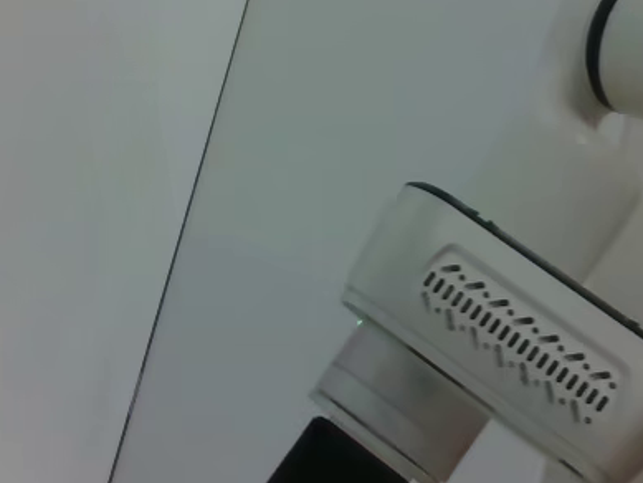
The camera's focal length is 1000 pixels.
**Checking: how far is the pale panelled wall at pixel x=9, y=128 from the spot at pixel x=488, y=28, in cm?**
48.2 cm

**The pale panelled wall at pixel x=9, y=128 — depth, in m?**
0.724 m

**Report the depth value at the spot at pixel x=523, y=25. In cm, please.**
97.4 cm

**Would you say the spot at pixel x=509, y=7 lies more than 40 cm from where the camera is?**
yep

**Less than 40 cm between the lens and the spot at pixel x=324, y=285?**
nope

